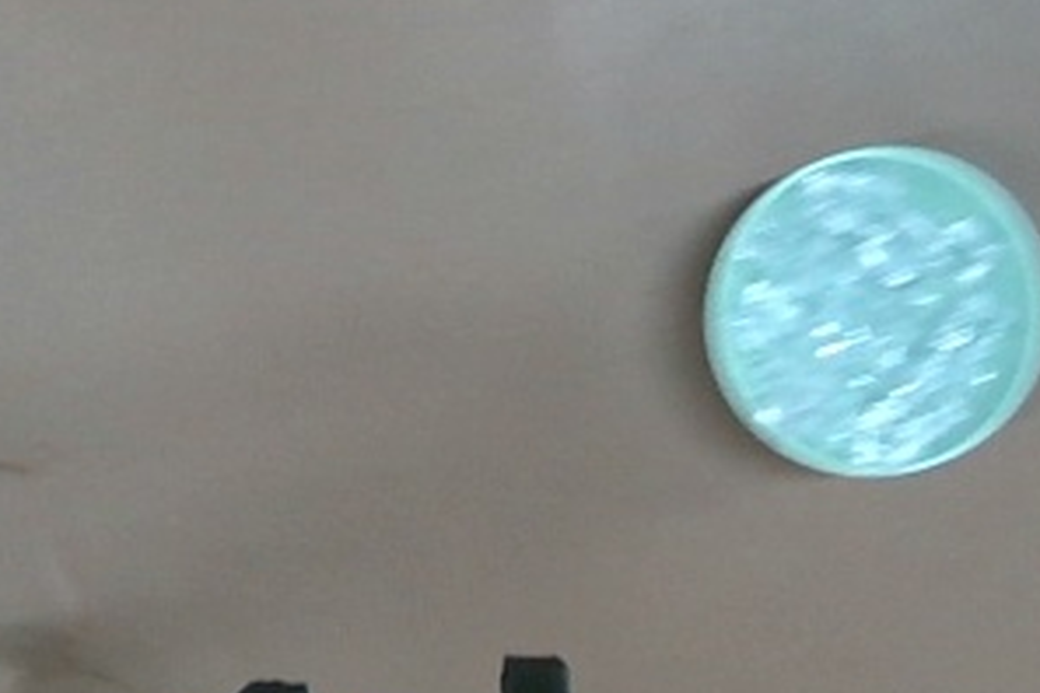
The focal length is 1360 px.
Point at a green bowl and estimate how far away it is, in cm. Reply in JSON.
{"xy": [880, 295], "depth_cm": 56.7}
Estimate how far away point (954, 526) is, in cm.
60.8
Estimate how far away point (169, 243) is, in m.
0.614
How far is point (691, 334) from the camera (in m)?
0.605
